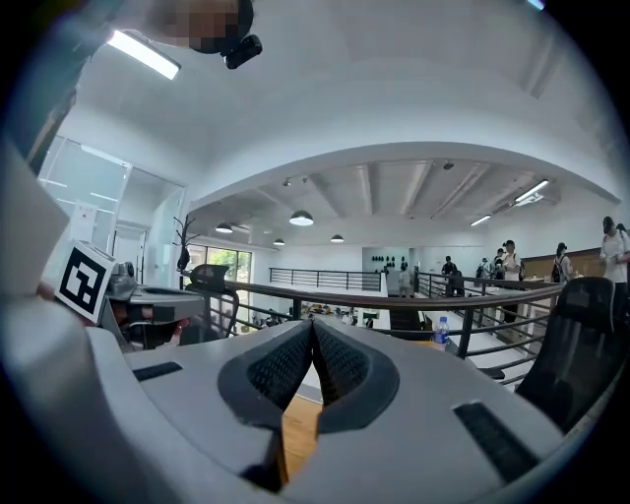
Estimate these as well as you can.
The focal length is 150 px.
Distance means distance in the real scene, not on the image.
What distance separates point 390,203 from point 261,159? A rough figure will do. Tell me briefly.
They're about 503 centimetres apart.

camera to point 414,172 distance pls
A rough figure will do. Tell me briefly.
I'd say 336 centimetres.

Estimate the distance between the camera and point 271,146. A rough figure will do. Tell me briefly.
Its depth is about 150 centimetres.

